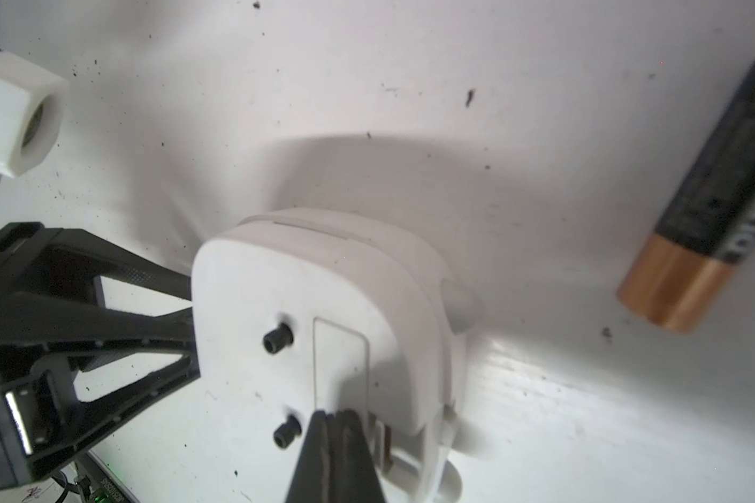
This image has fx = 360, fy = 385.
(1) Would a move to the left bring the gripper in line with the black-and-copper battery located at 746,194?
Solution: no
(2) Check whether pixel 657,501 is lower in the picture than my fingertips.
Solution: yes
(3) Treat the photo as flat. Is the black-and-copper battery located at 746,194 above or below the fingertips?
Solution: above
